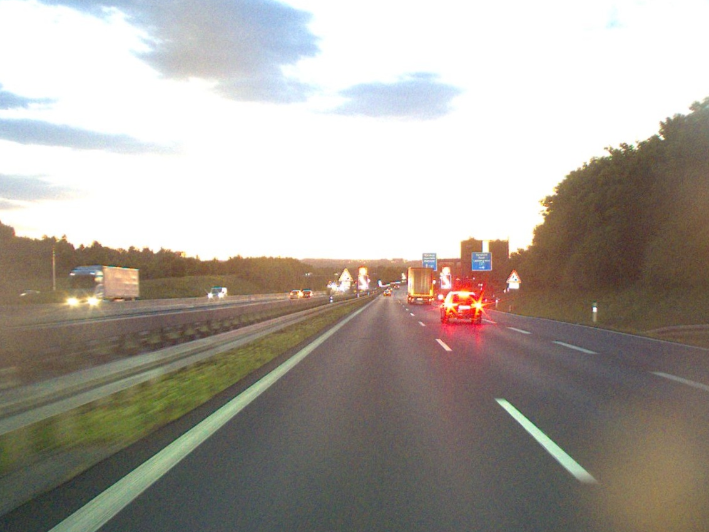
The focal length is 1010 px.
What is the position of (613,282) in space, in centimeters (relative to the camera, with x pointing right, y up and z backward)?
(1767, -106, -6811)

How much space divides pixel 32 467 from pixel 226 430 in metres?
2.55

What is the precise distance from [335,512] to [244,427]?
445 centimetres

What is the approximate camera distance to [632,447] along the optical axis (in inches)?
390

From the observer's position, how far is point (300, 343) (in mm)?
28431

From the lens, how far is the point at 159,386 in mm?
14273

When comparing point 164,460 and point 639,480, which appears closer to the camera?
point 639,480

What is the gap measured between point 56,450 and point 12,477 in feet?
4.63

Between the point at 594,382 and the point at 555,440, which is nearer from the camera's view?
the point at 555,440

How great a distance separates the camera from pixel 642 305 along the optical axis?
5264cm

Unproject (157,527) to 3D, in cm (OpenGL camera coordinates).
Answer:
(-126, -159, -651)

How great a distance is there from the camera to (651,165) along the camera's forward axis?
67.0 meters

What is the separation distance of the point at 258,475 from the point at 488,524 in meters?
2.40

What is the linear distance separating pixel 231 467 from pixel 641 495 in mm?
3515

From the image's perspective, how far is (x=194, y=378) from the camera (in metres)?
15.7

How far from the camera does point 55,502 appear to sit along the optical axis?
24.0ft

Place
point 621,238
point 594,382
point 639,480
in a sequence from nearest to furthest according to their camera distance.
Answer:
point 639,480 < point 594,382 < point 621,238

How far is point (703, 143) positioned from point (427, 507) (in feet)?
185

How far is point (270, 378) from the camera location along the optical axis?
17.4 m

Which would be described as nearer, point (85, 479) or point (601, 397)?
point (85, 479)

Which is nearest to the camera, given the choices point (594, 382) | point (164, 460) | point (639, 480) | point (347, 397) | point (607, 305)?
point (639, 480)

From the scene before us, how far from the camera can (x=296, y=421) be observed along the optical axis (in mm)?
11844

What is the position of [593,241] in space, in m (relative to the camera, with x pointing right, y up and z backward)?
(17.74, 1.70, -74.30)
